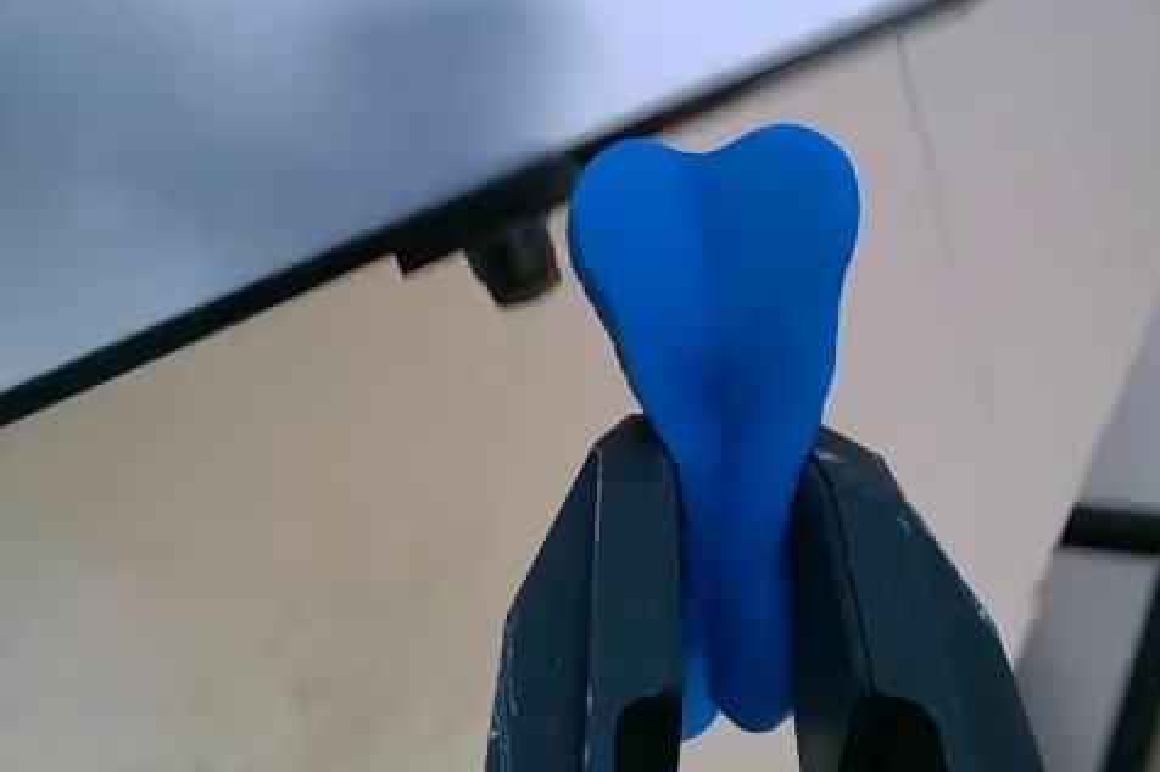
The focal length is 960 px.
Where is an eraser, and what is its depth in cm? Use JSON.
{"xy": [717, 361], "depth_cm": 10.5}
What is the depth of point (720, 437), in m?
0.106
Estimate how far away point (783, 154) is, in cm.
10.4
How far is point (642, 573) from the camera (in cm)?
8.7
